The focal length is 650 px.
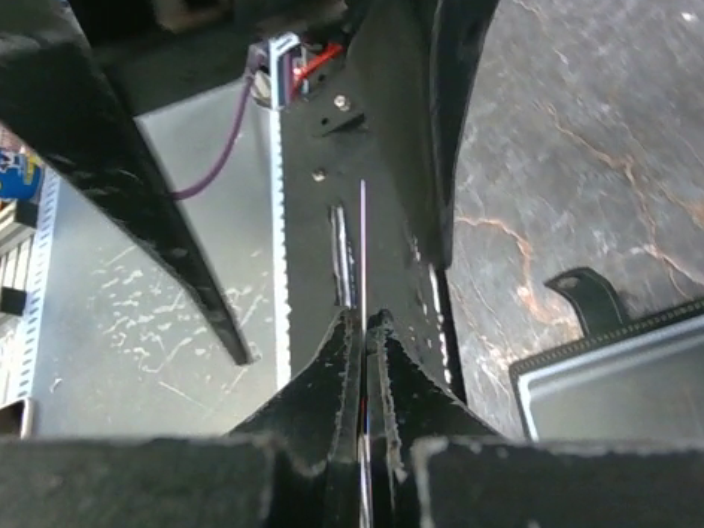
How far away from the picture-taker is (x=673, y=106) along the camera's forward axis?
0.31 m

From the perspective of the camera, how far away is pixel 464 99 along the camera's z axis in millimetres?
165

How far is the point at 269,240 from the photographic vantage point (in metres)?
0.47

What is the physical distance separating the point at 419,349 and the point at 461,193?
9.4cm

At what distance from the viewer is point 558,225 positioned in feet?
1.08

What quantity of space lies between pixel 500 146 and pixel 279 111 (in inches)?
8.08

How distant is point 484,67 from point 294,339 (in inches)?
8.28

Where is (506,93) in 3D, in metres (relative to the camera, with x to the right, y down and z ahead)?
(0.091, -0.101, 0.375)

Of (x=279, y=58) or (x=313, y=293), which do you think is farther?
(x=279, y=58)

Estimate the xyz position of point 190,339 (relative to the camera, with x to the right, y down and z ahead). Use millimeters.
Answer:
(-123, 57, 497)

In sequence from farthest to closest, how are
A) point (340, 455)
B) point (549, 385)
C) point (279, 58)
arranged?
point (279, 58), point (549, 385), point (340, 455)

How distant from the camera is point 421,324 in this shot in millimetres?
368

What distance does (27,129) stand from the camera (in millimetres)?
117

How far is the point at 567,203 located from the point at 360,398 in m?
0.27

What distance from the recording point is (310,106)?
1.577 feet

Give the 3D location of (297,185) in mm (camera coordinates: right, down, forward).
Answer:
(-39, -57, 466)

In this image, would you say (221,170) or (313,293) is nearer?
(313,293)

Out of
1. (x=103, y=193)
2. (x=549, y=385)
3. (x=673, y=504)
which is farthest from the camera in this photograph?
(x=549, y=385)

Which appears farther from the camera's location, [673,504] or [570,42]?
[570,42]

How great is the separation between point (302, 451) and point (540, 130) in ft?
1.04

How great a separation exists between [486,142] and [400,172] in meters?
0.19

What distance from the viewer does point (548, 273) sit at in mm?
327

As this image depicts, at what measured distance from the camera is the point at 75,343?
23.92 inches
